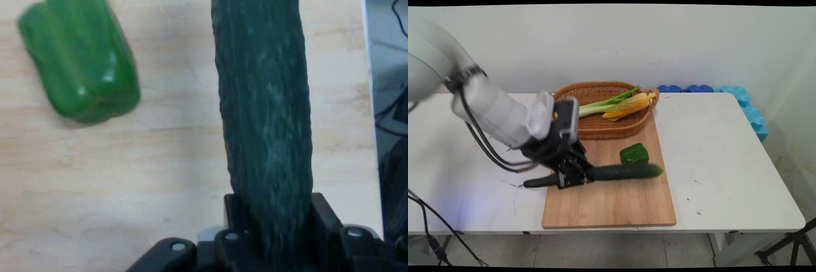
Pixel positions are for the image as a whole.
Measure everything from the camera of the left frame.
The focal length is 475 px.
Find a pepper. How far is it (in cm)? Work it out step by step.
Pixel: (82, 54)
Opposite edges: (39, 74), (125, 36)
Apparent size = √((125 - 39)² + (74 - 36)²) = 94 px
True size ≈ 6.0 cm
Distance = focal length · true size / apparent size = 475 · 6.0 / 94 = 30.3 cm
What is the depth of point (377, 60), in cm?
92.2
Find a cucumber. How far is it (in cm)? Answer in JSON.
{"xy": [265, 112], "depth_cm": 17.2}
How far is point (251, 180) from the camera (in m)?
0.176
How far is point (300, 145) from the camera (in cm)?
17.5
